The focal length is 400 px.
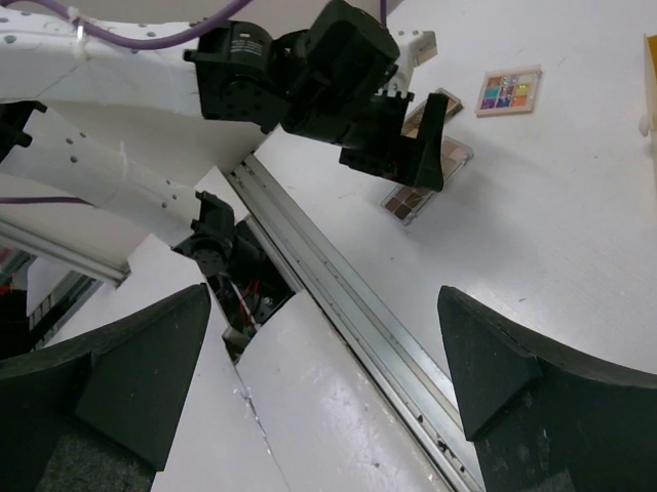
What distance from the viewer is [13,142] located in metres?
0.342

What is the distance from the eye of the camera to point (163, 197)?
0.465 m

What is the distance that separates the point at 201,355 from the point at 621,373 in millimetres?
608

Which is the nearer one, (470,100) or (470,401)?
(470,401)

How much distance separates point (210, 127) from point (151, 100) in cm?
44.4

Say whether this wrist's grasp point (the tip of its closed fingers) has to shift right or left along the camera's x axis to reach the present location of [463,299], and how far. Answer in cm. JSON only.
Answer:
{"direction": "right", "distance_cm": 4.5}

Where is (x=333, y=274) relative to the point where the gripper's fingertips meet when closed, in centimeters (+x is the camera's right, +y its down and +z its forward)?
(0.0, 2.3, 40.0)

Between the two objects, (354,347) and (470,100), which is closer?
(354,347)

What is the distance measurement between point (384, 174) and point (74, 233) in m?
0.624

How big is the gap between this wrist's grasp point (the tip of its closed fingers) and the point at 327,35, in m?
0.238

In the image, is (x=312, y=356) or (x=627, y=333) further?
(x=312, y=356)

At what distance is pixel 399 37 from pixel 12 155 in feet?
1.222

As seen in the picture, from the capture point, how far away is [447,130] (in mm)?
554

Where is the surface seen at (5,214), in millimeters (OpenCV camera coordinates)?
(-551, -47, 660)

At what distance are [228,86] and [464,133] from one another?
1.097ft

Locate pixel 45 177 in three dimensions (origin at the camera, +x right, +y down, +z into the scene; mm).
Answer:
(-276, -62, 377)

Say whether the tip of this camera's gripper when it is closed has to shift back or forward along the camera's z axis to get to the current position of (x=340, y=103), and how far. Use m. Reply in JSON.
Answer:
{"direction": "forward", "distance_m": 0.206}

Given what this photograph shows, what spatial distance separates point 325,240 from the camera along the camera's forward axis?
583 mm

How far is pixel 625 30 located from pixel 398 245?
377 millimetres

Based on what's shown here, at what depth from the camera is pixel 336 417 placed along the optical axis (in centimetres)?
44.7

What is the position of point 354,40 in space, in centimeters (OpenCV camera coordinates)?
(1.3, -15.6, 30.8)

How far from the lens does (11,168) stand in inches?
13.96

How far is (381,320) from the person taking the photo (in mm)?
481

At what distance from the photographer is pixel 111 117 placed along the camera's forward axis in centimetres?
66.8

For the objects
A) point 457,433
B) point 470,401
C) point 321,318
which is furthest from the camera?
point 321,318

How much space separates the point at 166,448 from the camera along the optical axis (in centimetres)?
11.5

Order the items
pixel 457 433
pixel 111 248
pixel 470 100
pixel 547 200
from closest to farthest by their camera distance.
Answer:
pixel 457 433 → pixel 547 200 → pixel 470 100 → pixel 111 248
